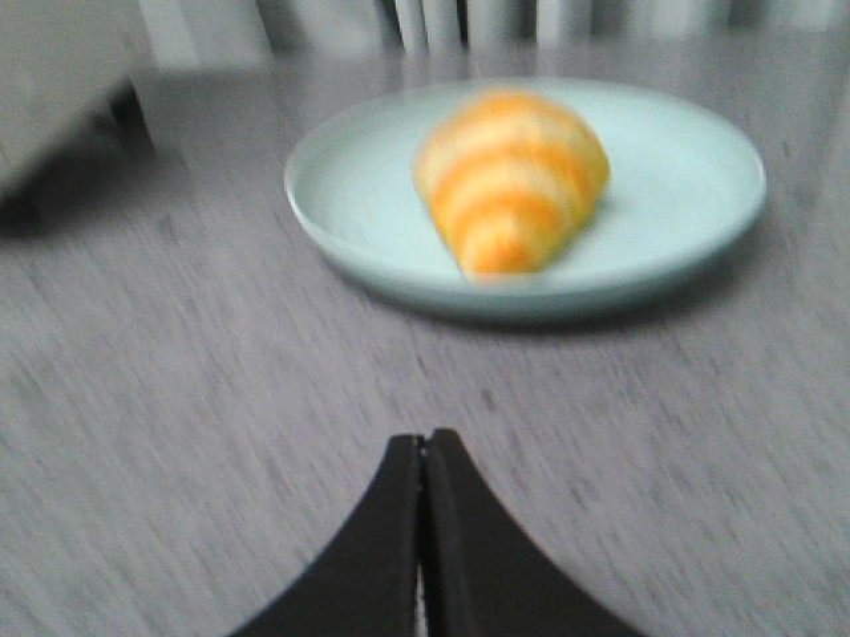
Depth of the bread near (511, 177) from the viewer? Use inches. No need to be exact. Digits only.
10
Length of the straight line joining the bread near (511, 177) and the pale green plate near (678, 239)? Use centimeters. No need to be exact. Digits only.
8
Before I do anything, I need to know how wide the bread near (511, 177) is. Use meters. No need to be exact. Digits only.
0.08
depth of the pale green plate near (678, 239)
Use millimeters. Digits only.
270
